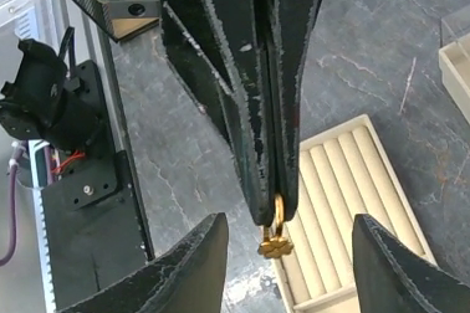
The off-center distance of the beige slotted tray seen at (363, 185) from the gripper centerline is 2.6 in to the right.
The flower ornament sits 0.3 in from the gripper's fingertips.
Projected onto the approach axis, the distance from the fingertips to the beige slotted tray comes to 7.7 in.
